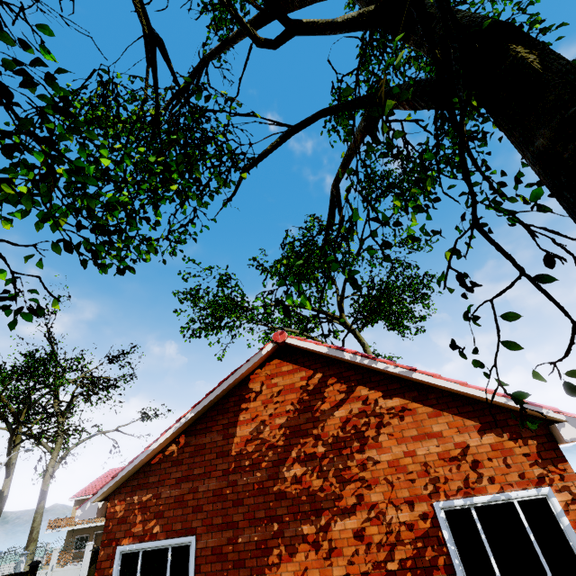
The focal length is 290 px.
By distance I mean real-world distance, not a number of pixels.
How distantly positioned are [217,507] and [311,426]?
2.73m

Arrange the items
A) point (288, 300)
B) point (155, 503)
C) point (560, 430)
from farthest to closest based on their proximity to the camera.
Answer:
point (155, 503)
point (560, 430)
point (288, 300)

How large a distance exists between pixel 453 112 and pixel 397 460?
6.18m

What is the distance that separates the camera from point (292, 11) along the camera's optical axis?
8.30 m

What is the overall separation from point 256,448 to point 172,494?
2299 mm

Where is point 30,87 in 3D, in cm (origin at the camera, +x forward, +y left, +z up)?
(199, 178, 138)

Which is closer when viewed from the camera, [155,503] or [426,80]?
[426,80]

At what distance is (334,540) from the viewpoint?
18.3ft

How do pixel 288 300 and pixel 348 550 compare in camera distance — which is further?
pixel 348 550

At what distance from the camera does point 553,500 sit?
500cm

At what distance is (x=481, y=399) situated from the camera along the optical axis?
19.6 feet

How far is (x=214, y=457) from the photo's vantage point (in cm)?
704

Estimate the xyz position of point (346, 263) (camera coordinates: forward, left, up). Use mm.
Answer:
(2744, -562, 236)

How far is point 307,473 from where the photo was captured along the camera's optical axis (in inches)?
248

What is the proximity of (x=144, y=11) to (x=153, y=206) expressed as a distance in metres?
3.21

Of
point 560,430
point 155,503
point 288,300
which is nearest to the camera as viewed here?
point 288,300

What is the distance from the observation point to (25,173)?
6.31 feet

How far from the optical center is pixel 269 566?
5.65m

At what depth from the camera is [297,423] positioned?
6.91 meters

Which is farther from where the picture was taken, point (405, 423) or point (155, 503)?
point (155, 503)

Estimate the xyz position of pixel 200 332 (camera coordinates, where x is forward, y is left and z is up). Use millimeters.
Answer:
(23797, 7251, -3681)

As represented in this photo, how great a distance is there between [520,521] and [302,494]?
3.91 metres

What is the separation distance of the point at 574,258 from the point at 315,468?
6.25 meters
